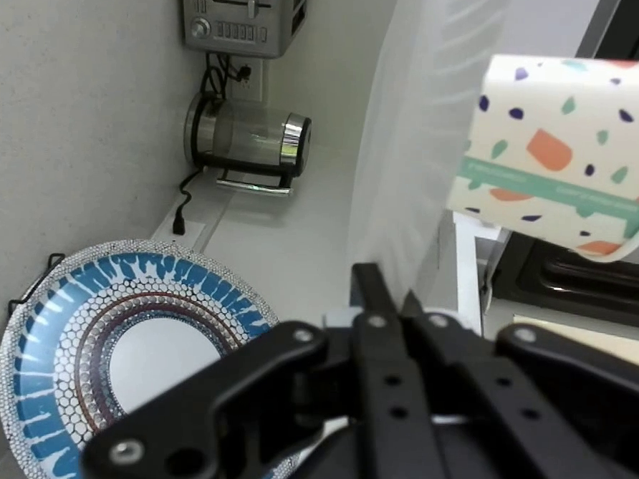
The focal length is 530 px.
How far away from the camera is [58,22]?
1.960 feet

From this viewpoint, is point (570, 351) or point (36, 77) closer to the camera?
point (570, 351)

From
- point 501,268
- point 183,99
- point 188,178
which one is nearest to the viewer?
point 501,268

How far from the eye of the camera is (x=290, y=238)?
1.102 meters

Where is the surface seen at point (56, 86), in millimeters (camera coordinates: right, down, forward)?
(-321, -188, 618)

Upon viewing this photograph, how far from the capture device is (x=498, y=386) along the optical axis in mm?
98

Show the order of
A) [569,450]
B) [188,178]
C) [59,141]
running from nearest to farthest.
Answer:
[569,450] < [59,141] < [188,178]

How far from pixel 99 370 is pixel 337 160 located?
817mm

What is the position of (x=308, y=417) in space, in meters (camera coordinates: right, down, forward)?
(-0.003, 0.042, 0.123)

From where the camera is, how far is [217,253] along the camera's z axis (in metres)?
1.044

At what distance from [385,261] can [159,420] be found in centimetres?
8.7

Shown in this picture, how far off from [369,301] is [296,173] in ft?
3.182

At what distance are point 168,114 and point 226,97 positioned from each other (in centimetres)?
26.6

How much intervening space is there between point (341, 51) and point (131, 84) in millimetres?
546

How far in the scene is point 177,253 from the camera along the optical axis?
2.741 ft

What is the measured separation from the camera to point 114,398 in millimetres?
646

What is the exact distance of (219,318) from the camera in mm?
815

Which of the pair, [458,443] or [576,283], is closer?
[458,443]

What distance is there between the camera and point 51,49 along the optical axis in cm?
59.5

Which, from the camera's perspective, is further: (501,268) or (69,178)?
(69,178)

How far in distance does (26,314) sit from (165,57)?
1.657 feet

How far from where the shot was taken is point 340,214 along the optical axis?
1.174 meters

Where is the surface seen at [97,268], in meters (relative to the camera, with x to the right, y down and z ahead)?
(-0.321, 0.042, 0.737)
